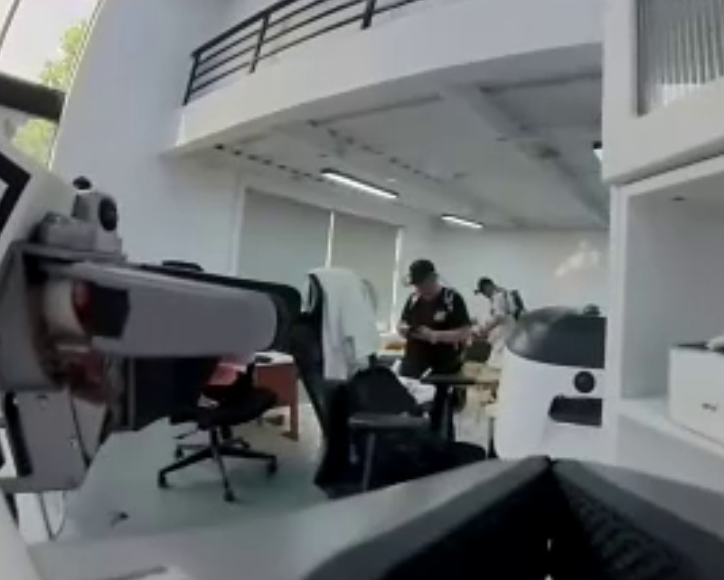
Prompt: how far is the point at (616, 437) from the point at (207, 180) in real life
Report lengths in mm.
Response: Looks like 5430 millimetres.

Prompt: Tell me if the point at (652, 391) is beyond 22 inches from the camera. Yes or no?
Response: no

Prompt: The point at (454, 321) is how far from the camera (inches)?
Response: I'd say 108.8 inches.

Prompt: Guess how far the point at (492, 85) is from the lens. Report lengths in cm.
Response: About 261.9 centimetres from the camera.

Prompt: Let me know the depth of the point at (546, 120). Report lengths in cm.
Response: Somewhere near 291.9 centimetres.

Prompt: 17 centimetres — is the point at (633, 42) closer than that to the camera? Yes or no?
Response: no

